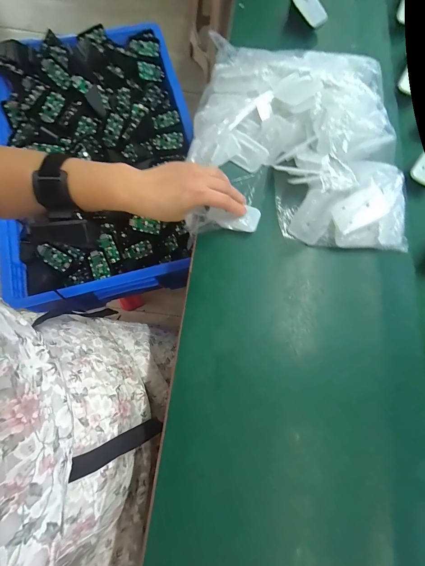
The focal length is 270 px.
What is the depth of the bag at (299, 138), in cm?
37.4
